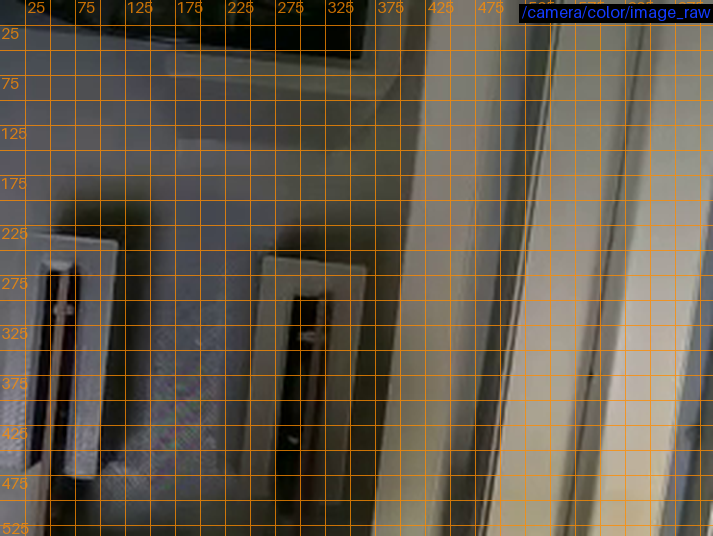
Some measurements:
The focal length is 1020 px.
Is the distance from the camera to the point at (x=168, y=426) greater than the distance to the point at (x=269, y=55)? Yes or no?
yes

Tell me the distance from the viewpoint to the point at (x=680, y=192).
18.5 cm

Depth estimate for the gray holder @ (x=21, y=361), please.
14.2 cm

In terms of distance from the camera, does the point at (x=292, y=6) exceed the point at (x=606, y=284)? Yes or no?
no

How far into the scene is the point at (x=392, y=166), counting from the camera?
17.5 cm

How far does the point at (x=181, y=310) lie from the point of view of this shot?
16.6 cm

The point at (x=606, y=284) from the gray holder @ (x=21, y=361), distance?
9.9 cm

